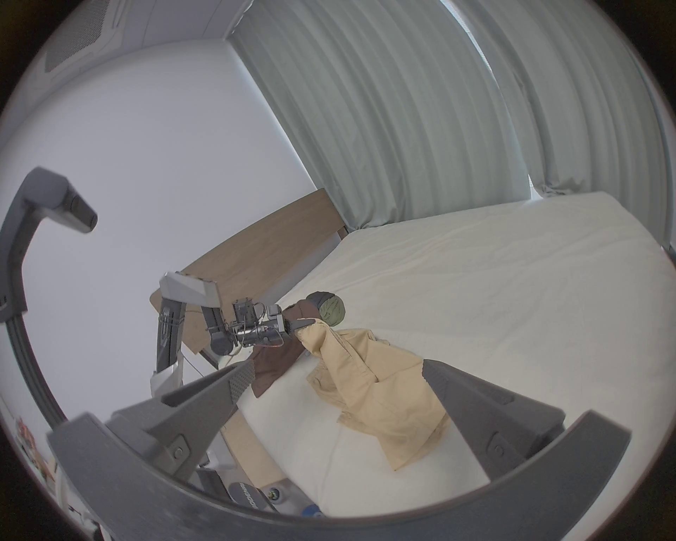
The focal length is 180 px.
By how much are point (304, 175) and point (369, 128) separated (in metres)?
0.710

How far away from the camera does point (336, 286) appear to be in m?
0.925

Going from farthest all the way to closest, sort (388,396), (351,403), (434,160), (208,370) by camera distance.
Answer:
(434,160) → (208,370) → (351,403) → (388,396)

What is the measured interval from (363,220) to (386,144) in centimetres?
63.4

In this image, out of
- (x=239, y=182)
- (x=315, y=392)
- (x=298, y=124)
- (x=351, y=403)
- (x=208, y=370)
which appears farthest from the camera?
(x=298, y=124)

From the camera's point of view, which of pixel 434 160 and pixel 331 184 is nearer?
pixel 434 160

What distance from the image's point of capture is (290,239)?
1.275 m

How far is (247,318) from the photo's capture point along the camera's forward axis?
1.425ft

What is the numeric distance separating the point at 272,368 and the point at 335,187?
4.659 ft

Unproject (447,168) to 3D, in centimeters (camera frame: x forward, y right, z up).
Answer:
(93.8, 68.2, 63.4)

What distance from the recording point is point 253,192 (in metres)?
1.175

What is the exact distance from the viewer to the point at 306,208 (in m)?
1.396

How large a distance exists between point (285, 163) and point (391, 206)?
3.101ft

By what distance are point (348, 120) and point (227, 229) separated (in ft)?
3.643

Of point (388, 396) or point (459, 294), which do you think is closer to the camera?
point (388, 396)

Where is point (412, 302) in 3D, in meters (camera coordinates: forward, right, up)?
(0.595, 0.254, -0.105)

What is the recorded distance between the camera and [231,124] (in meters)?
1.031

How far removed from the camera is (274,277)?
115.7 cm

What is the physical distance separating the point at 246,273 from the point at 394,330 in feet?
2.964

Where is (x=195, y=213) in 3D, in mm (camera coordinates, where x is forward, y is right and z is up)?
(901, -861, 349)

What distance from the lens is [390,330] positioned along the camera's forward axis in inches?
21.26

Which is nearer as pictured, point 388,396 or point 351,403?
point 388,396

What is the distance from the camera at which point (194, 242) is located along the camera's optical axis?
0.895 m
